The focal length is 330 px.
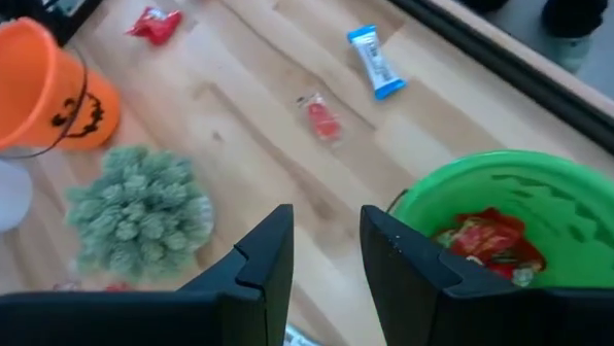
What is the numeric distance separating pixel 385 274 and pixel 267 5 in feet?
1.529

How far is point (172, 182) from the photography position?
34.2cm

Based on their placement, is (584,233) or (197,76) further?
(197,76)

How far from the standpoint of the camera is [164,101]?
1.609 ft

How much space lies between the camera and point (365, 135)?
0.390m

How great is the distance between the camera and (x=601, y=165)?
0.315m

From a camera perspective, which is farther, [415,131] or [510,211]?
[415,131]

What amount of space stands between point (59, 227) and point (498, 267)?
59.0 centimetres

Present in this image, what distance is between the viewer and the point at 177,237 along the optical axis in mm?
331

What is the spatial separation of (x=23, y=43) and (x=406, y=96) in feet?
1.638

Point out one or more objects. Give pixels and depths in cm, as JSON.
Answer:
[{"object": "green bucket", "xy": [511, 206], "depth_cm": 30.0}]

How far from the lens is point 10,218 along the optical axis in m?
0.518

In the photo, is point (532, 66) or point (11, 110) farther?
point (11, 110)

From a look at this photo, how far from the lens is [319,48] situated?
1.400 ft

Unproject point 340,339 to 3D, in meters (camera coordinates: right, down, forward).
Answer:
(0.035, 0.177, 0.359)

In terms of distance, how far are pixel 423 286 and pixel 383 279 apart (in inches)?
0.85

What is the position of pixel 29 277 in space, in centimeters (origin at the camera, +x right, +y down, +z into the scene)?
(-42.8, 16.2, 51.0)

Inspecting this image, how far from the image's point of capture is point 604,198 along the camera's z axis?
208 millimetres
